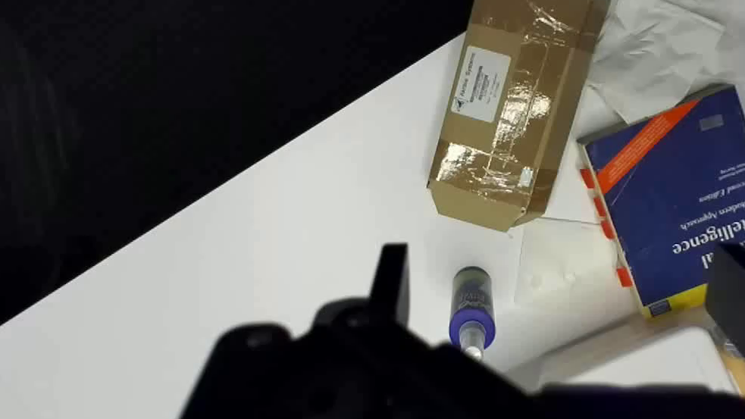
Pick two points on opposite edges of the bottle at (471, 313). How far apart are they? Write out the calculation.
True size ≈ 4.4 cm
Endpoints: (452, 313), (493, 313)
Size in the image = 493 - 452 = 41 px
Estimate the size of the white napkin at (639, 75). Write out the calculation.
True size ≈ 13.7 cm
Endpoints: (620, 114), (675, 5)
Size in the image = √((675 - 620)² + (114 - 5)²) = 122 px
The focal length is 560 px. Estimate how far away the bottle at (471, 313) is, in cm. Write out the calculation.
Distance from the camera = focal length · true size / size in the image = 560 · 4.4 / 41 = 60.1 cm
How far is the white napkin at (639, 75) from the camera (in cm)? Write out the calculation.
Distance from the camera = focal length · true size / size in the image = 560 · 13.7 / 122 = 62.9 cm
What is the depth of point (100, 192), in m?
1.528
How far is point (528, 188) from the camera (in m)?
0.646
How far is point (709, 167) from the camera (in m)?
0.652
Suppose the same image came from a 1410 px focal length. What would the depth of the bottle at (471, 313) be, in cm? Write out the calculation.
Distance from the camera = focal length · true size / size in the image = 1410 · 4.4 / 41 = 151.3 cm
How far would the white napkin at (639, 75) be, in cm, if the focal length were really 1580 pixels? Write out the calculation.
Distance from the camera = focal length · true size / size in the image = 1580 · 13.7 / 122 = 177.4 cm
